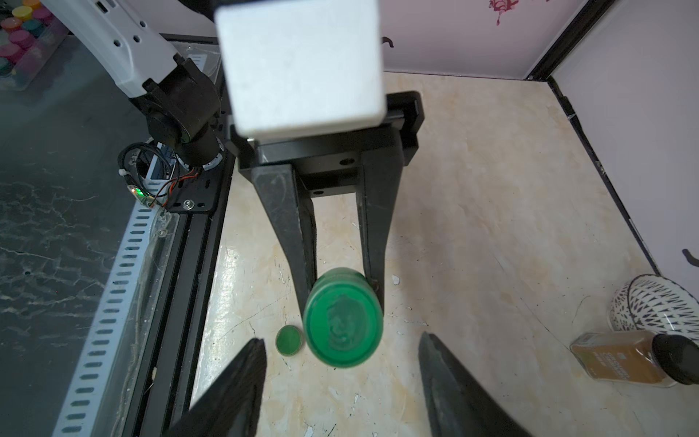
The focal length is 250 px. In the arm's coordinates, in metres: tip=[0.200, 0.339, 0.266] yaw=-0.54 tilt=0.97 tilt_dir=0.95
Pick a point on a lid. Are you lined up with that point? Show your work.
Lid: pixel (343, 325)
Going straight down, the gripper lands at: (342, 350)
Offset right in the image ~ 0.000 m
Offset up in the image ~ 0.008 m
Image right, in the arm's axes = (cos(yaw), sin(yaw)) = (cos(-0.54), sin(-0.54)) = (0.858, -0.514)
Image up, in the arm's axes = (-sin(yaw), cos(yaw)) = (0.514, 0.858)
Move = offset right * image right + offset up * image up = 0.000 * (0.858, -0.514) + 0.008 * (0.514, 0.858) = (0.004, 0.007) m
Target = tip + move = (0.200, 0.339) + (0.004, 0.007) = (0.204, 0.346) m
Distance to move = sqrt(0.004**2 + 0.007**2) = 0.008 m
Lined up (within 0.02 m)? 0.008 < 0.02, so yes
